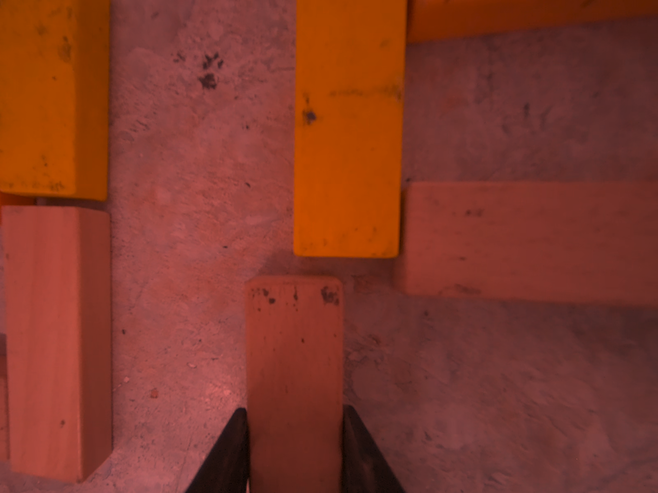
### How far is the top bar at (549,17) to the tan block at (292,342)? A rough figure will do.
0.11 meters

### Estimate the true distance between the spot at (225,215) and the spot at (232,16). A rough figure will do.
0.06 meters

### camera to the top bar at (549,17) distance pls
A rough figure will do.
0.09 meters

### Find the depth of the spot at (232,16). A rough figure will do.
0.10 meters

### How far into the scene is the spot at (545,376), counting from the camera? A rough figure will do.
0.10 meters

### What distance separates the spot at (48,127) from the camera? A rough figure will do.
0.08 meters

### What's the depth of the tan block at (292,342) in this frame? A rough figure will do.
0.08 meters

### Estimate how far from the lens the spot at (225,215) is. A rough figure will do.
0.10 meters

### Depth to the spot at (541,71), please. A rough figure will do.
0.10 meters

